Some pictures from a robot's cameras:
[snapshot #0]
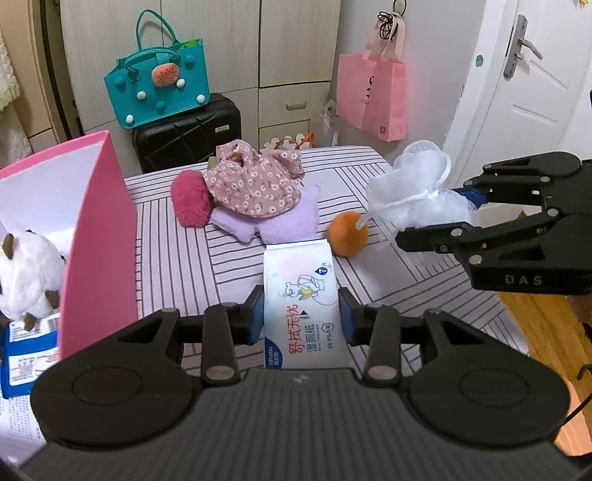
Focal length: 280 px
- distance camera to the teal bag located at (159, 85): 61.4 centimetres
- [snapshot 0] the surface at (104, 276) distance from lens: 15.2 centimetres
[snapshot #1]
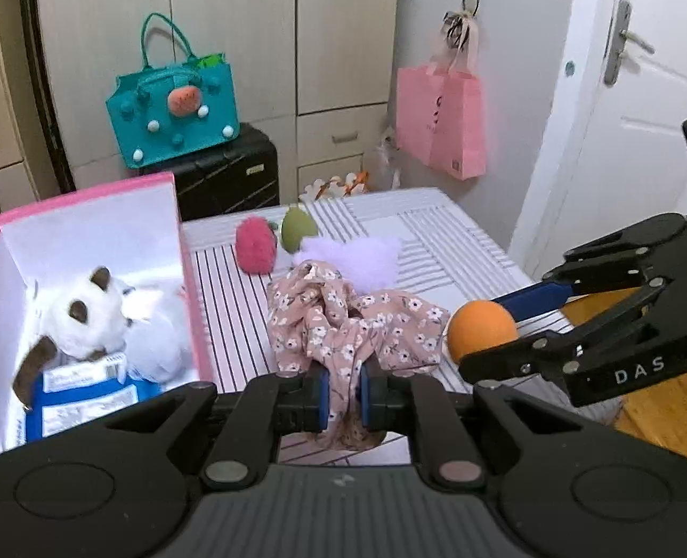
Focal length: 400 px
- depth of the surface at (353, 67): 113.0 centimetres
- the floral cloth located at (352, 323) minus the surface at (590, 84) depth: -53.8 centimetres
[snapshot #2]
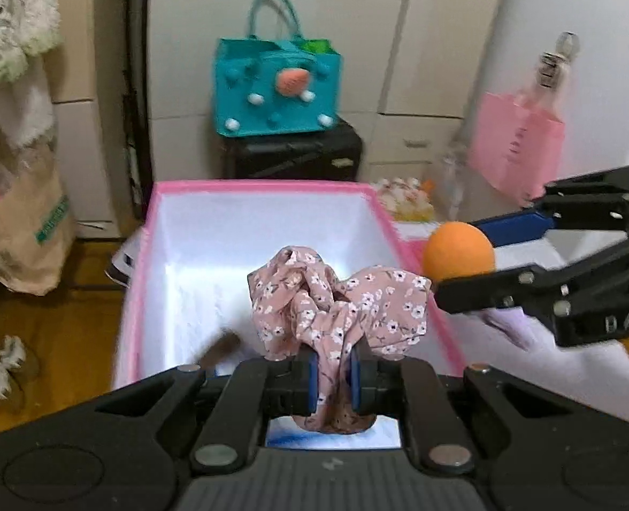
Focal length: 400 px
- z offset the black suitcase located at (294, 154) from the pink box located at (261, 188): 57.9 centimetres
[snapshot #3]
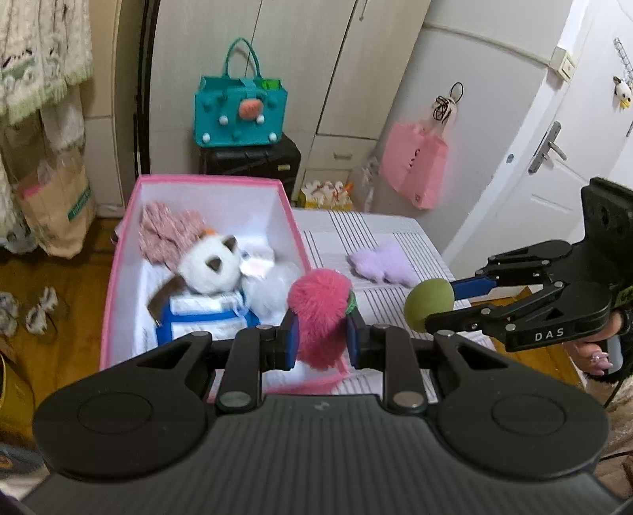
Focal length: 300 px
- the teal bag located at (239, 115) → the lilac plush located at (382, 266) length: 65.6 centimetres
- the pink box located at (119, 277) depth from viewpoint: 24.3 centimetres
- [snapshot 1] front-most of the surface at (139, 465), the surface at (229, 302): The surface at (139, 465)
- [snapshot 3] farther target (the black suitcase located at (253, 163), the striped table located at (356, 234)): The black suitcase
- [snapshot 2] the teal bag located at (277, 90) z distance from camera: 82.0 centimetres
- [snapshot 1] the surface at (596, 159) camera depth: 84.6 centimetres
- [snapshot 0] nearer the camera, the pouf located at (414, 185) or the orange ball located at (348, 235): The pouf
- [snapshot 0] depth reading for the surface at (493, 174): 17.5 centimetres
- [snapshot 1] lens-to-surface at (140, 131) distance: 77.6 centimetres
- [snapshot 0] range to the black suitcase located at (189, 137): 76.3 centimetres
